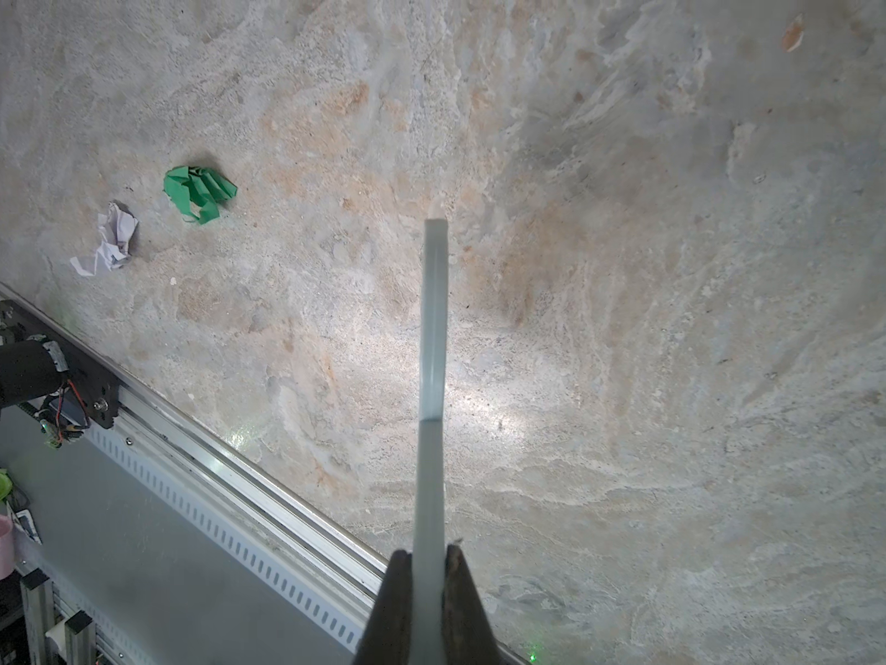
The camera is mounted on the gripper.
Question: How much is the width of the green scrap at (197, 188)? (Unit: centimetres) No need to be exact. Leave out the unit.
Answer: 4

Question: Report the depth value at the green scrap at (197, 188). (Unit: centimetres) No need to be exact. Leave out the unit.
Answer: 29

